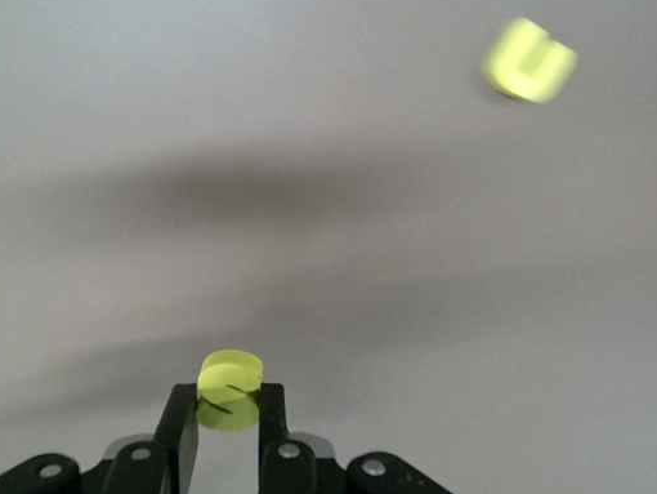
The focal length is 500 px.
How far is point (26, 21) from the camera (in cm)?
17.4
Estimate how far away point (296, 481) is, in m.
0.103
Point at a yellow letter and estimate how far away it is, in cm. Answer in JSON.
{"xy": [231, 379], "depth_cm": 14.6}
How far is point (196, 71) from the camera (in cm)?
18.3
